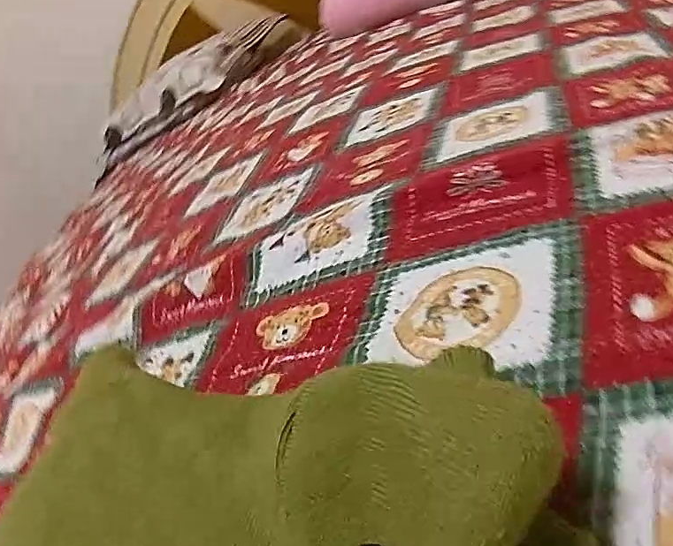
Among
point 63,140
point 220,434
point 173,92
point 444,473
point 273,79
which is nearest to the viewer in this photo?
point 444,473

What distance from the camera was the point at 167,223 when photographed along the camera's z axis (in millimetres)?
556

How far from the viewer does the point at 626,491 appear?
110mm

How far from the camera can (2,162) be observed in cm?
203.3

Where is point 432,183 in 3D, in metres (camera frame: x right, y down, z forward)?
(0.048, -0.048, 0.279)

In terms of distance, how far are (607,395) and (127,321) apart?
13.04 inches

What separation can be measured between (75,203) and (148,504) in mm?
2309

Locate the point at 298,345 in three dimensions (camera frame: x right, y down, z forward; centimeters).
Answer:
(-1.7, 3.2, 24.3)

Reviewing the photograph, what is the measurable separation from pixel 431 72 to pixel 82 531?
0.487m

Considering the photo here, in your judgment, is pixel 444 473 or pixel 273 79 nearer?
pixel 444 473

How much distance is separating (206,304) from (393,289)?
14.3cm

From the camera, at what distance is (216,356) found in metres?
0.280

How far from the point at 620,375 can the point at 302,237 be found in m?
0.208

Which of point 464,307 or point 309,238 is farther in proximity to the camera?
point 309,238

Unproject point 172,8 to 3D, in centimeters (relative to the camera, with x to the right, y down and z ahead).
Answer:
(-55.1, -88.2, 156.1)

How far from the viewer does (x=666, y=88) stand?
27.3 cm

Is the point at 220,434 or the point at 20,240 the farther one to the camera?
the point at 20,240

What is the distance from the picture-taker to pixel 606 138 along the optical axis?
0.248 meters

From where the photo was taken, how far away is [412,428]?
0.114 meters

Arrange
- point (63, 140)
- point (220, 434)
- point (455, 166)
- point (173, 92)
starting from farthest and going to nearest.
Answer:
point (63, 140)
point (173, 92)
point (455, 166)
point (220, 434)

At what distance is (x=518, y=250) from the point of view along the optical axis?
0.697 feet

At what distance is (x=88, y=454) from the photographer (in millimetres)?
193

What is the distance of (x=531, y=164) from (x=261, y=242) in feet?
0.534
